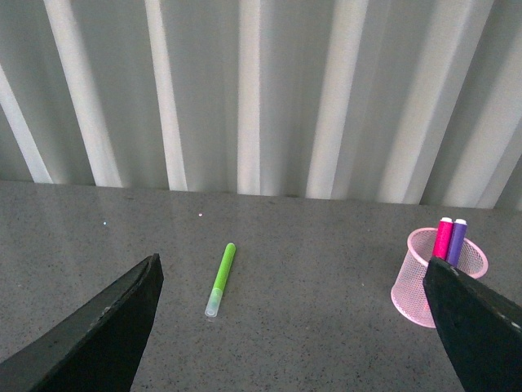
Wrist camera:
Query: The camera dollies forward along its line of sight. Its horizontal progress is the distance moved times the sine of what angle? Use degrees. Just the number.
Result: 60
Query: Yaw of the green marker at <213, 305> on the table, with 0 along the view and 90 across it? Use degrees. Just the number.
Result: 6
